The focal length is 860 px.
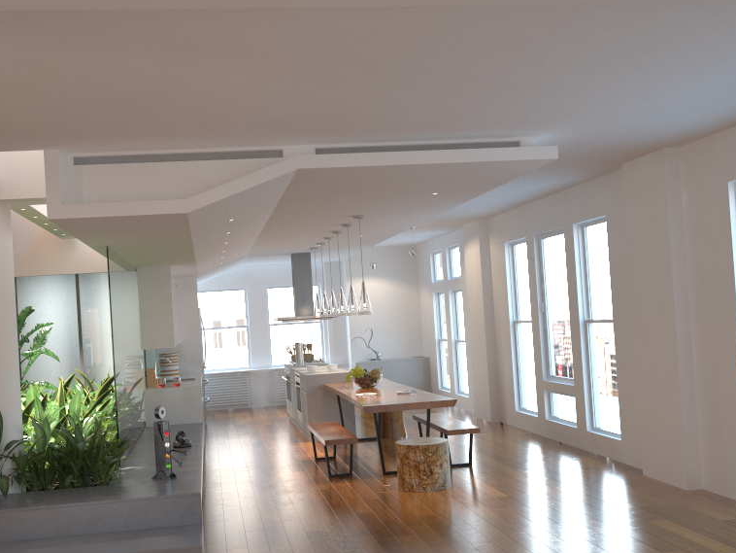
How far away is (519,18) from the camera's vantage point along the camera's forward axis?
359 cm

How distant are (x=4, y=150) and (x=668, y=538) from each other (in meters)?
4.85

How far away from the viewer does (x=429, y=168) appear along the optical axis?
605 centimetres

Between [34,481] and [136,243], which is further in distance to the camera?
[136,243]

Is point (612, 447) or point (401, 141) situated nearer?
point (401, 141)

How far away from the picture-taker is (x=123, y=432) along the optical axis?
25.0ft

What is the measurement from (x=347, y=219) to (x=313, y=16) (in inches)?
217

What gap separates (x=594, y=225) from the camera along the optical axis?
8784 mm

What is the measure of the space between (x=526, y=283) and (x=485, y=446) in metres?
2.21

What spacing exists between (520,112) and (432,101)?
717mm

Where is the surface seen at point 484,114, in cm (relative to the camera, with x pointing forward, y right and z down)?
(529, 70, -98)

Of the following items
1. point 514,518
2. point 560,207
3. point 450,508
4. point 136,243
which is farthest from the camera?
point 560,207

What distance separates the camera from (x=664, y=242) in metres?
7.03

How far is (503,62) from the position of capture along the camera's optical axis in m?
4.21

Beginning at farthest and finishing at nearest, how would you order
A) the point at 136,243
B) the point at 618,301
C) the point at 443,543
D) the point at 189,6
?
the point at 618,301 > the point at 136,243 > the point at 443,543 > the point at 189,6

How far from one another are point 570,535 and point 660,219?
2758 mm

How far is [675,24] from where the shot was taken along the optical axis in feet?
12.6

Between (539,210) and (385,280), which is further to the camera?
(385,280)

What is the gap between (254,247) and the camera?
37.6ft

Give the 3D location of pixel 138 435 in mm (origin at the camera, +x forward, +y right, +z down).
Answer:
(9074, -2461, 1707)

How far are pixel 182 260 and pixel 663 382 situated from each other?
5.22m

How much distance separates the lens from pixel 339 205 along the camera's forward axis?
772 centimetres

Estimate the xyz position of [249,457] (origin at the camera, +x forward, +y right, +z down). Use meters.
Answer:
(9.70, -1.35, 2.06)
